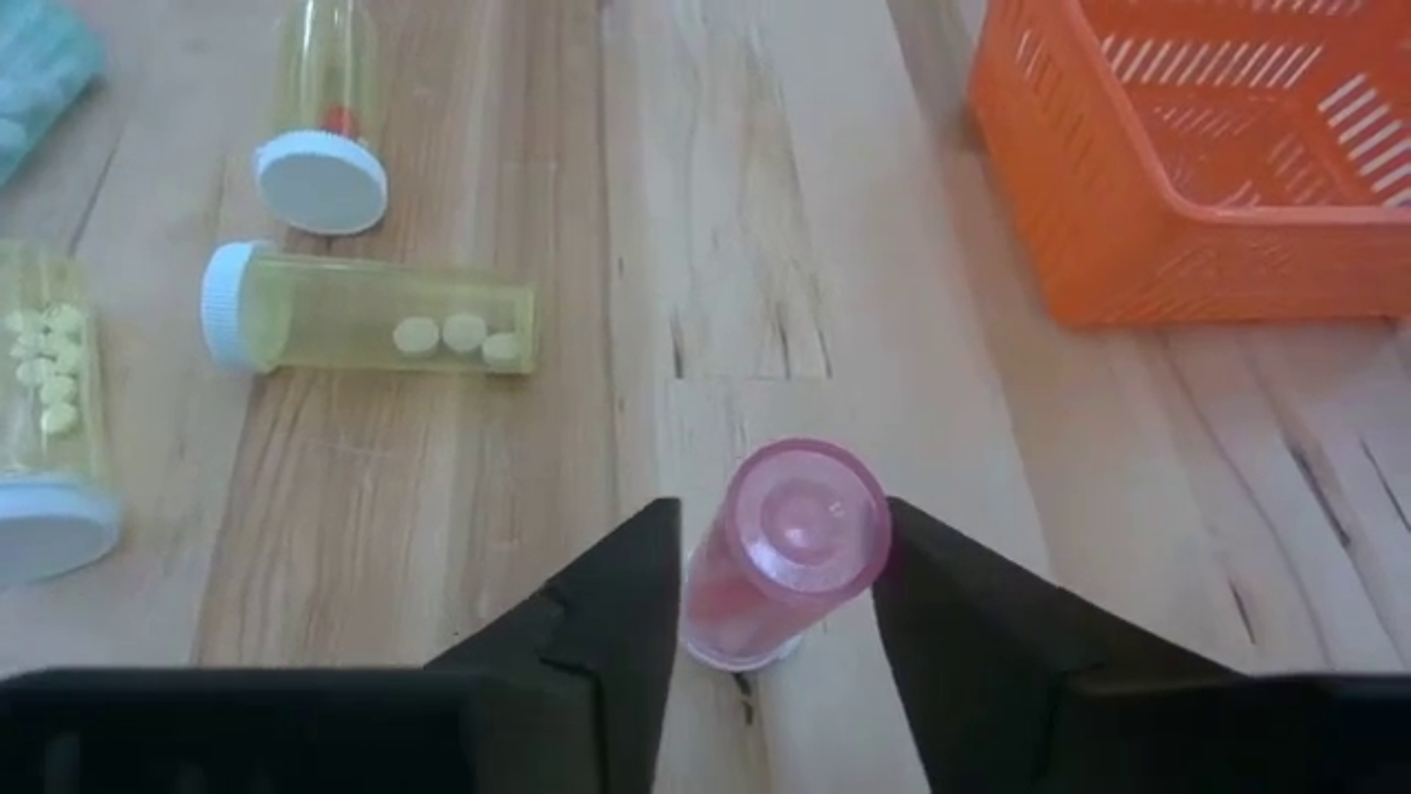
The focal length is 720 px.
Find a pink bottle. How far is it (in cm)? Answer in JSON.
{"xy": [790, 552], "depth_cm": 8.9}
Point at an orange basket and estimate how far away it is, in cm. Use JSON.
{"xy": [1198, 120], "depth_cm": 23.6}
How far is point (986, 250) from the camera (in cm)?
20.1
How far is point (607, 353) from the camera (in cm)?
16.9
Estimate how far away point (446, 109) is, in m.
0.197
